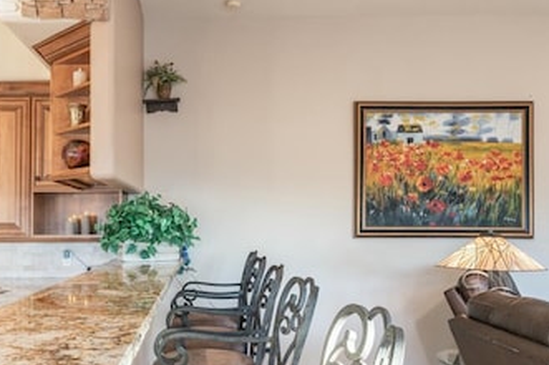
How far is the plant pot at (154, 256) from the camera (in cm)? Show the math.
Edge pixels: (120, 255), (179, 253)
True span ≈ 37.8 cm
Span in pixels = √((179 − 120)² + (255 − 253)²) = 59 px
Focal length ≈ 500 px
Distance from the camera = focal length × true span ÷ span in pixels = 500 × 37.8 ÷ 59 = 320.3 cm
